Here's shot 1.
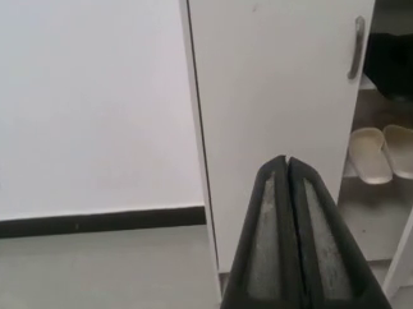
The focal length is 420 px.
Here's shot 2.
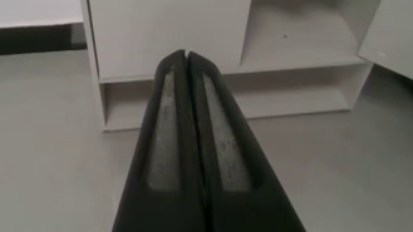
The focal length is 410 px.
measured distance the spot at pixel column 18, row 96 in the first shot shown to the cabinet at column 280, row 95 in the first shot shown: 25.1 inches
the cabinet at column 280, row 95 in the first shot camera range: 25.8 inches
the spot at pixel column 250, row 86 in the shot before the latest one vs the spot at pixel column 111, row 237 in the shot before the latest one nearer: the spot at pixel column 250, row 86 in the shot before the latest one
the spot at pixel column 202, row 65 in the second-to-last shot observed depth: 24.2 inches
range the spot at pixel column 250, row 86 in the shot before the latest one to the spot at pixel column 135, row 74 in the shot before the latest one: 15.7 inches
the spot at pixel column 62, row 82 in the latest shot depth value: 35.9 inches
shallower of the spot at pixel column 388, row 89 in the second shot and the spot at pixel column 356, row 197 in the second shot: the spot at pixel column 356, row 197 in the second shot
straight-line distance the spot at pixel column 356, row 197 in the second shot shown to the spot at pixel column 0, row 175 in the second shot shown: 26.1 inches
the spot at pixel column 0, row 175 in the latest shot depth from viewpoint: 29.3 inches
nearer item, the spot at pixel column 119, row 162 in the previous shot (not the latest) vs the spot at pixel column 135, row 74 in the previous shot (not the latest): the spot at pixel column 135, row 74 in the previous shot (not the latest)
